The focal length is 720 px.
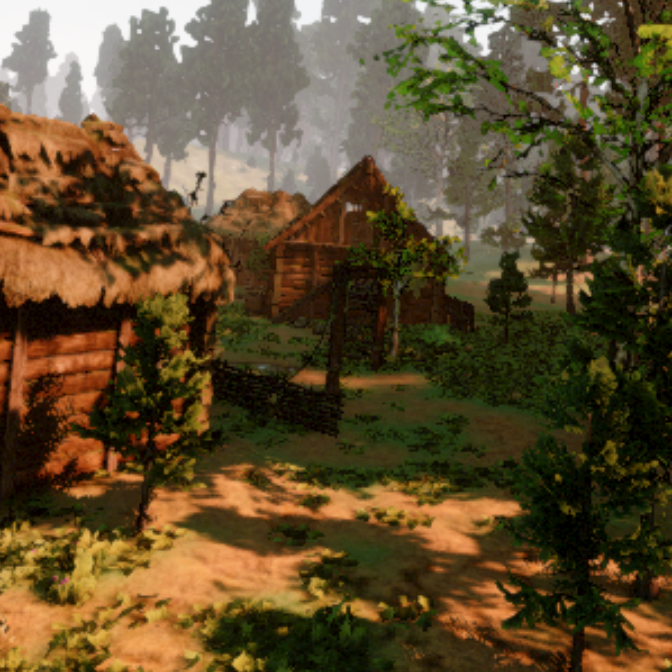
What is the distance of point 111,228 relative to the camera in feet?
43.8

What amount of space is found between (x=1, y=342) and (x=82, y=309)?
4.85 feet

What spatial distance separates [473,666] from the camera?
30.1 ft

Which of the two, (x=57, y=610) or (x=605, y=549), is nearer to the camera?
(x=605, y=549)

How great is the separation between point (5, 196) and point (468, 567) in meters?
9.57

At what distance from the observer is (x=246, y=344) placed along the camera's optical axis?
27.0m

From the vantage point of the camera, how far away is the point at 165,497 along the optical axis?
1357cm

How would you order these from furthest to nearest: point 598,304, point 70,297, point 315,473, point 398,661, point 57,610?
point 315,473
point 70,297
point 598,304
point 57,610
point 398,661

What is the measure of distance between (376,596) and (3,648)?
14.8 ft

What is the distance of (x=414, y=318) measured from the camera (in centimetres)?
3546

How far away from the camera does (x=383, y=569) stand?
11.6 metres

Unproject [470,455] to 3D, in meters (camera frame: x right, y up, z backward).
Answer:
(3.08, -2.53, -16.69)

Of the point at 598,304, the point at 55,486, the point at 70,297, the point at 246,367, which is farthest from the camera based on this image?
the point at 246,367

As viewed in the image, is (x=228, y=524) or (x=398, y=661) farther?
(x=228, y=524)

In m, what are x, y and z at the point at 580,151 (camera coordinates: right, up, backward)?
(11.21, 8.44, -31.02)

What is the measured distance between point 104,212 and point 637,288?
945 centimetres

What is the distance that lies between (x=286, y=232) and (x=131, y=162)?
1978cm

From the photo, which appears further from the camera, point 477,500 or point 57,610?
point 477,500

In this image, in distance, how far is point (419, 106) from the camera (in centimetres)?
1806

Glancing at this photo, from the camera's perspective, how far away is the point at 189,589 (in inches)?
420

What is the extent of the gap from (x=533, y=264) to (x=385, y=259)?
45.1m

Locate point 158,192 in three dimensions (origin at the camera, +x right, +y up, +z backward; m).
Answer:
(-3.61, 3.04, -14.88)

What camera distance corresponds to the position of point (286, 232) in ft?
112
